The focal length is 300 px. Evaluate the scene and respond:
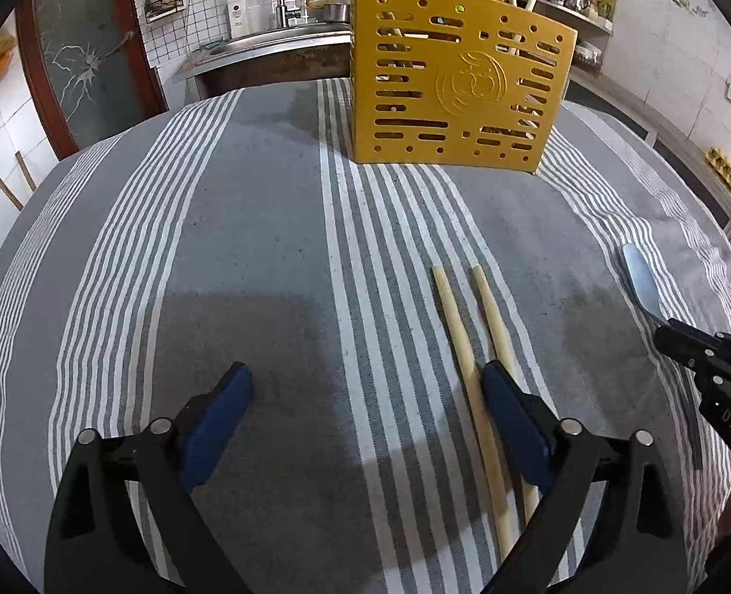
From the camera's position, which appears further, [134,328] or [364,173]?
[364,173]

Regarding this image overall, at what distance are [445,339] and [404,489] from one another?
2.56 inches

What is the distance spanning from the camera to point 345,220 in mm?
161

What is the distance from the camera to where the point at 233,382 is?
9.6 centimetres

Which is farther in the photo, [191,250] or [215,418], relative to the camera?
[191,250]

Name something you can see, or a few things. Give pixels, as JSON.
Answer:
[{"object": "sink counter", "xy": [278, 39]}]

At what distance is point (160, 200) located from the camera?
6.77 inches

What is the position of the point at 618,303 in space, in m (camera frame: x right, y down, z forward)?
(0.153, 0.006, 0.133)

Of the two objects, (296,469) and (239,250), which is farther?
(239,250)

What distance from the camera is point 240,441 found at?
3.93 inches

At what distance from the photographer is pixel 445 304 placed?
0.433 ft

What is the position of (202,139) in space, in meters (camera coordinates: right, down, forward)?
(-0.150, -0.143, 0.216)

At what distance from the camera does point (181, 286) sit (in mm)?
135

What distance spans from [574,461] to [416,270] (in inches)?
4.31

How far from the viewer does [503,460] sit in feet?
0.31

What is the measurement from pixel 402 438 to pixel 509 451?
0.04m

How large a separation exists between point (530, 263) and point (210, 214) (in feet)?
0.63

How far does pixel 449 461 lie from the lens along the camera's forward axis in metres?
0.10
